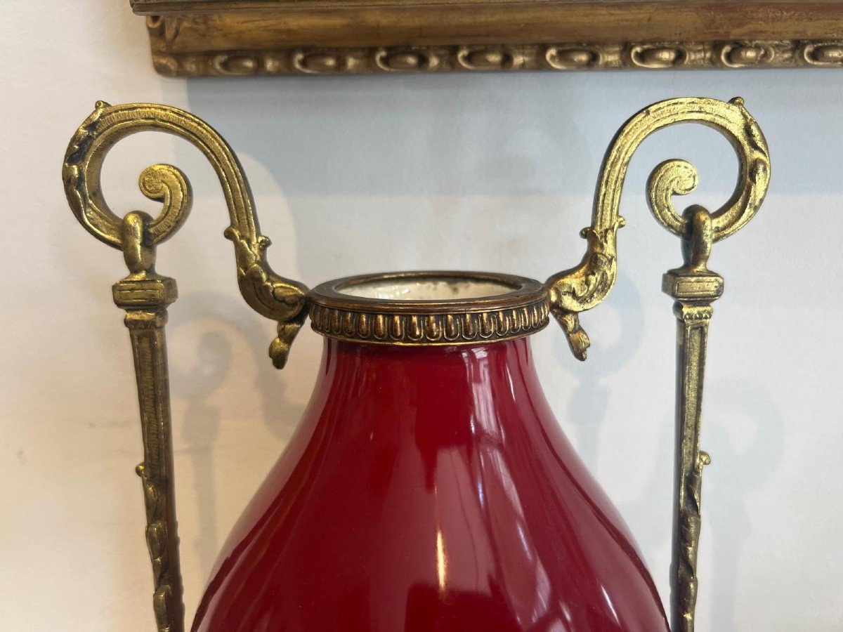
(1) Tell me the distance from the viewpoint to the square bronze block @ (693, 286). I need it in centimetres. No need to be exact. Answer in JSON.
Solution: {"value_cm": 46}
(2) How far back from the lens is the bronze scroll handle @ (660, 194)? I need it in centimetres. No need to be exact. Answer in JSON.
Solution: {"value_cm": 46}
(3) I'd like to know which is nearer the camera: point (13, 453) or the curled scroll volute @ (178, 205). Answer in JSON.
Solution: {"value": "curled scroll volute @ (178, 205)"}
(4) Which one is closer to the lens, point (487, 205) or point (504, 500), in this image? Answer in JSON.
Solution: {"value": "point (504, 500)"}
(5) Find the distance between the curled scroll volute @ (178, 205) and the square bronze block @ (693, 286). I need it in centimetres. No need to be exact. Answer in JSON.
Solution: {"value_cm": 22}
(6) How far is point (312, 232) from where the picture was taken? I need it in centimetres. No need to be exact. Answer in JSON.
Solution: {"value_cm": 58}
(7) If you measured straight from point (487, 205) to the bronze scroll handle @ (660, 194) with a ruler, what would you get? I need it in centimetres. No need to be exact. Answer in JSON.
Solution: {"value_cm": 14}
